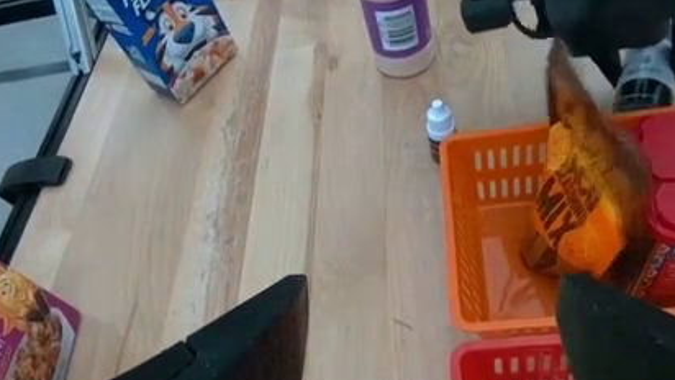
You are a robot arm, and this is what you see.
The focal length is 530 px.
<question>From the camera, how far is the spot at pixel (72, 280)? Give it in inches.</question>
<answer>approximately 14.9 inches</answer>
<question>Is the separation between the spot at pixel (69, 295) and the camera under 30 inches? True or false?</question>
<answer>true</answer>
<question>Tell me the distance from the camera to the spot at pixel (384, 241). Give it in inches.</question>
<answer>approximately 12.9 inches</answer>
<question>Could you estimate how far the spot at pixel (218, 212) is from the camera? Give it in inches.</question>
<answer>approximately 14.9 inches</answer>
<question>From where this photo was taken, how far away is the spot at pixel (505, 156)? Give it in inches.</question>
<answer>approximately 11.4 inches</answer>
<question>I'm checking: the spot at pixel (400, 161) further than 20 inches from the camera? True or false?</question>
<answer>false</answer>
